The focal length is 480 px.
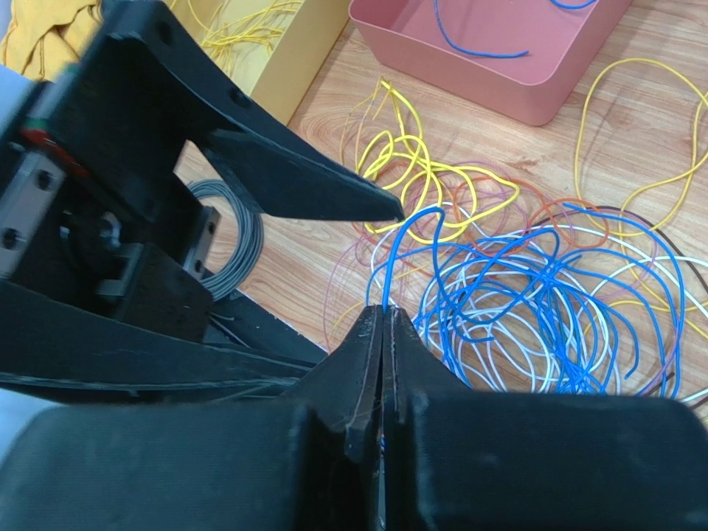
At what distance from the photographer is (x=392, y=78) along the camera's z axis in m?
0.42

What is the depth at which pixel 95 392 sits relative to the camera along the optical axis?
0.13 meters

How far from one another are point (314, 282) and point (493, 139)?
0.19 metres

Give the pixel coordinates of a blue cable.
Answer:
(403,249)

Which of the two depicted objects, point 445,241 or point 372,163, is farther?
point 372,163

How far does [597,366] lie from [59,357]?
0.30 metres

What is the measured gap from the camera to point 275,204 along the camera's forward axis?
0.718ft

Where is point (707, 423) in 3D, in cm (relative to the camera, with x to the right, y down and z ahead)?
(21.4, 9.5, 27.2)

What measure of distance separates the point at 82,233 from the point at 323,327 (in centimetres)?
25.4

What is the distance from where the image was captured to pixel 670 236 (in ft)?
1.00

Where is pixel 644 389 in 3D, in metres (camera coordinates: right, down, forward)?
(0.183, 0.077, 0.285)

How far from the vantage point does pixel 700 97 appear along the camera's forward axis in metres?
0.32

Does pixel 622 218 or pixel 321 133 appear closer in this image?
pixel 622 218

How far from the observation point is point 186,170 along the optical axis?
502 mm

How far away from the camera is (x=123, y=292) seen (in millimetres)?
158

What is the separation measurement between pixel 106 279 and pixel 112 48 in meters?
0.07

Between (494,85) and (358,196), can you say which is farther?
(494,85)

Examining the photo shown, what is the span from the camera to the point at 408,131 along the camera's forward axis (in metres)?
0.41
